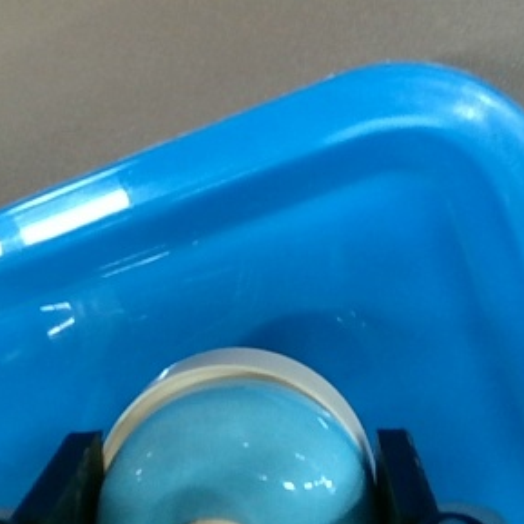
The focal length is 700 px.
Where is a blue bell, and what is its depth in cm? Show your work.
Location: (231, 508)
Edges: (100, 492), (374, 492)
Size in pixels = 374 − 100 = 274 px
Real size ≈ 5.3 cm
Distance = focal length × real size ÷ size in pixels = 700 × 5.3 ÷ 274 = 13.5 cm
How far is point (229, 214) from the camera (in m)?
0.178
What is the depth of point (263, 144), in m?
0.153
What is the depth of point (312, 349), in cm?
18.5
